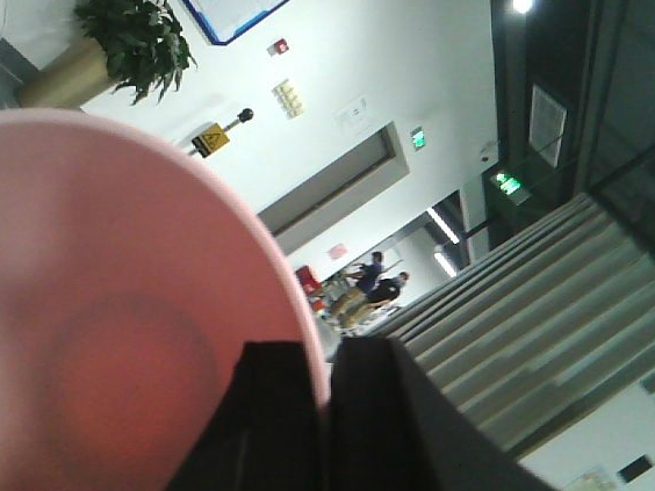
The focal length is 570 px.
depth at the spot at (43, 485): 16 cm
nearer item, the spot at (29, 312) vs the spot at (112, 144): the spot at (112, 144)
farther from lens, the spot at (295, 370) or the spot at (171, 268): the spot at (171, 268)
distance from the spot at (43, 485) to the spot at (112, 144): 10 cm
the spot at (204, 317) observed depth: 16 cm
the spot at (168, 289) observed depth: 16 cm
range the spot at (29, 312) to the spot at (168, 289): 4 cm
